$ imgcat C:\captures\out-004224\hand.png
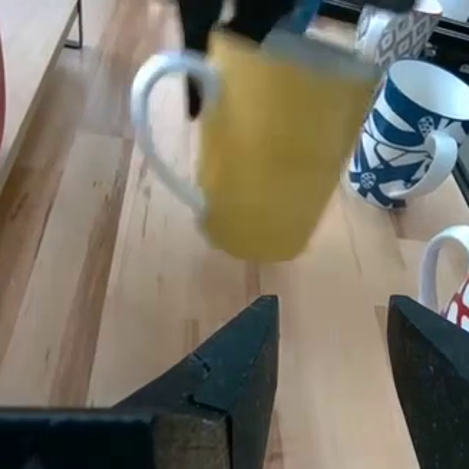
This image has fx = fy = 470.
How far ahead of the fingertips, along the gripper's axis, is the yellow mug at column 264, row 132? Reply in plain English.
Something like 0.132 meters.
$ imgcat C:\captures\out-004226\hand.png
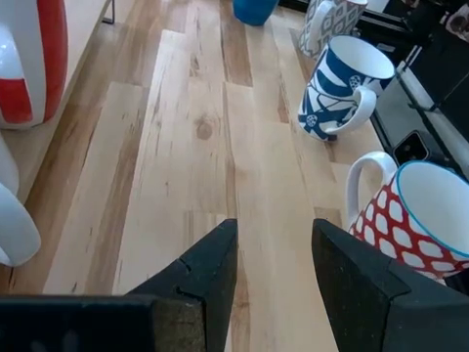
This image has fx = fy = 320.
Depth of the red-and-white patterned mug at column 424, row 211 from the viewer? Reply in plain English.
Depth: 0.263 meters.
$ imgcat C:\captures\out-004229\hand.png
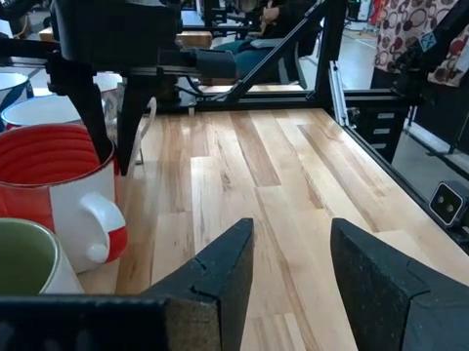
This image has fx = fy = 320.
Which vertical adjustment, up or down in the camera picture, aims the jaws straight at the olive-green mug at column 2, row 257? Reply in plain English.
Down from the camera's view.
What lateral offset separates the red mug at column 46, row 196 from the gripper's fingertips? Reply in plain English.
Best guess: 0.146 meters to the left.
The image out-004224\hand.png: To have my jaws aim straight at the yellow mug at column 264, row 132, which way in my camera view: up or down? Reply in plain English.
Move up in the image.
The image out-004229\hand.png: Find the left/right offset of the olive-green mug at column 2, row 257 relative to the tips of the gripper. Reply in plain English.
Approximately 0.173 meters to the left.
